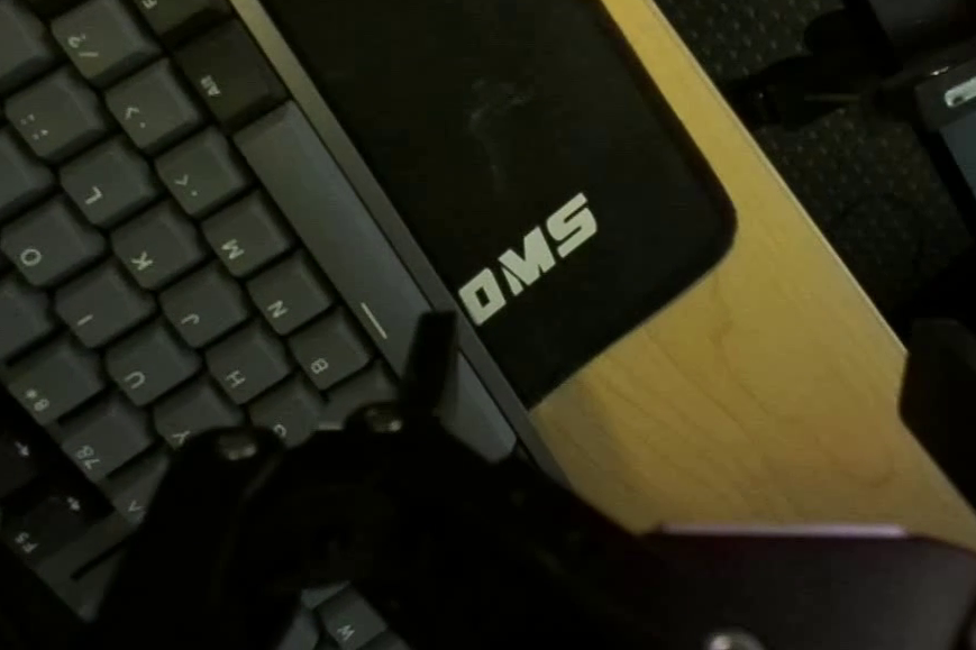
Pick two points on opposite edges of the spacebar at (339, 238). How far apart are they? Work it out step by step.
Physical size: about 1.8 cm
Opposite edges: (313, 256), (372, 217)
Size in pixels = sqrt((372 - 313)^2 + (256 - 217)^2) = 71 px
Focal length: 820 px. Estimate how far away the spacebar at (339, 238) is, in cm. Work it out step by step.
Depth = focal length * physical size / size in pixels = 820 * 1.8 / 71 = 20.8 cm
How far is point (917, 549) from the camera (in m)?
0.09
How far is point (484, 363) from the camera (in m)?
0.24
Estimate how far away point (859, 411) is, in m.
0.30
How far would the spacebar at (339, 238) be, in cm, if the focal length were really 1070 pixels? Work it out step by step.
Depth = focal length * physical size / size in pixels = 1070 * 1.8 / 71 = 27.1 cm
